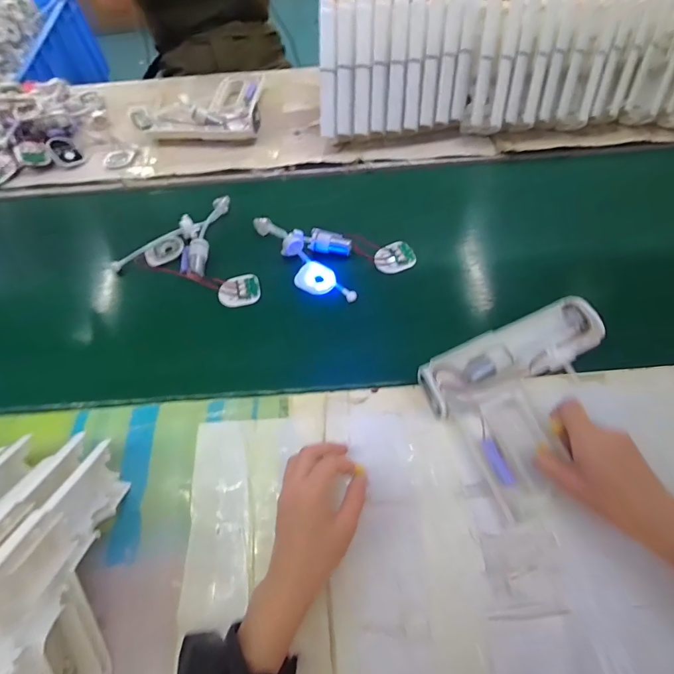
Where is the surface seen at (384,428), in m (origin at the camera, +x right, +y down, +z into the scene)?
(0.055, 0.107, 0.454)

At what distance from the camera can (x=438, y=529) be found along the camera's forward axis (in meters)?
0.405

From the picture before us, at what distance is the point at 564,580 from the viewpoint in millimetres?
370

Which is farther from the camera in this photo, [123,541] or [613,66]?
[613,66]

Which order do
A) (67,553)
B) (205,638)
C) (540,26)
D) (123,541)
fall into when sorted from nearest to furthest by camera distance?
(205,638) < (67,553) < (123,541) < (540,26)

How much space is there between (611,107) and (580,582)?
753mm

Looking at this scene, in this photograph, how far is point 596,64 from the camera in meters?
0.668

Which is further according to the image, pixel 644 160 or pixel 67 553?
pixel 644 160

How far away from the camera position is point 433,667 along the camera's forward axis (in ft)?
1.157

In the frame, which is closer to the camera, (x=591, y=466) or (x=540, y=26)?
(x=591, y=466)

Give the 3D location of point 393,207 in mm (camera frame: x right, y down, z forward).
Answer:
(104, -238, 711)

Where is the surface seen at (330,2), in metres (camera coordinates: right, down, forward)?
(-0.010, -0.548, 0.636)

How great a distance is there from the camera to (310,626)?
376 mm

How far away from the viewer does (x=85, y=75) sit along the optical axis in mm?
1184

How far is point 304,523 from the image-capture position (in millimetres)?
317

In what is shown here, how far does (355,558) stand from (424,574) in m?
0.070

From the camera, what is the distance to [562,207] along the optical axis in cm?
174.5

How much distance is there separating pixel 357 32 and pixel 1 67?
95.3 cm

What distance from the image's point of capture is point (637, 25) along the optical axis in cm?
67.2

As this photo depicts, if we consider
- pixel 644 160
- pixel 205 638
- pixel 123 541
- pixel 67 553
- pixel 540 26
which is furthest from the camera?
pixel 644 160

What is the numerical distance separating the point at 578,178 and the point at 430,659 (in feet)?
5.993

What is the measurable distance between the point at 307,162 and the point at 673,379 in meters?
0.611

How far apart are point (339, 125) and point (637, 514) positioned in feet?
2.209
